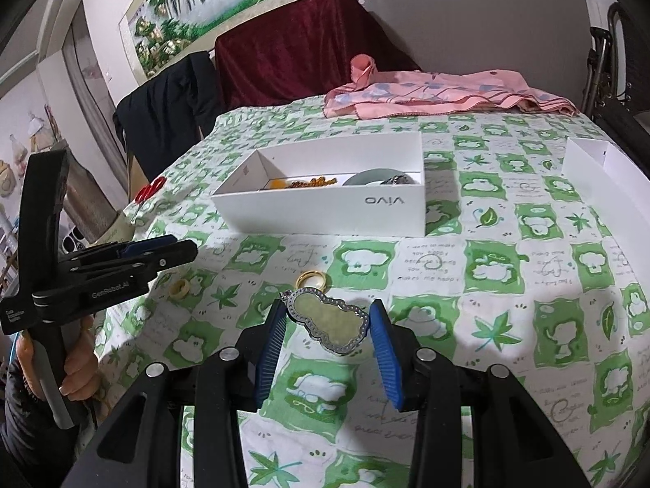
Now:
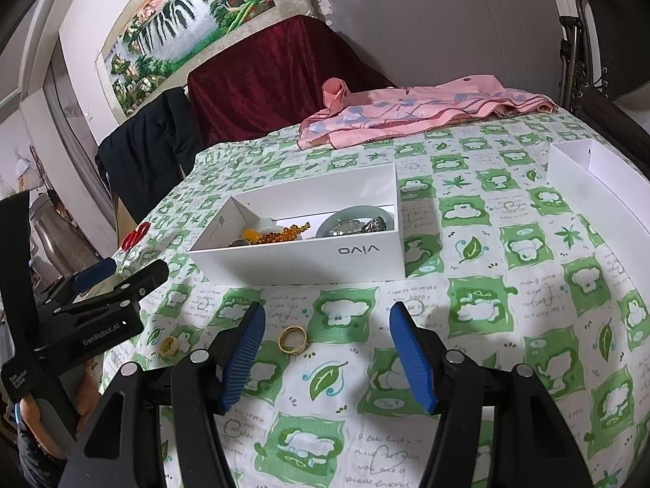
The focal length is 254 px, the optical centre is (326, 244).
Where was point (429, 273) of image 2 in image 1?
[447, 233]
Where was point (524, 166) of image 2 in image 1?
[541, 156]
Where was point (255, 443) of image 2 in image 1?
hidden
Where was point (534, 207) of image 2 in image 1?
[548, 191]
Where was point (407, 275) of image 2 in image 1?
[427, 234]
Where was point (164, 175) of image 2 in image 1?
[182, 135]
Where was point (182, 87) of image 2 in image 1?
[207, 51]
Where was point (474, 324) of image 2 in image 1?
[488, 283]
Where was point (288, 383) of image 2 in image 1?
hidden
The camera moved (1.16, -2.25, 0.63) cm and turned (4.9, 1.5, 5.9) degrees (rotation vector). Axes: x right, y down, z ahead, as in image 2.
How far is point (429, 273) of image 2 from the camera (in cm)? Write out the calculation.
Match in image 1: (447, 233)
Lens distortion: too large to triangulate
Estimated depth: about 16.8 cm
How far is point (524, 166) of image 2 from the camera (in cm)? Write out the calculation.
Match in image 1: (541, 156)
Lens distortion: too large to triangulate
Estimated depth: about 21.7 cm
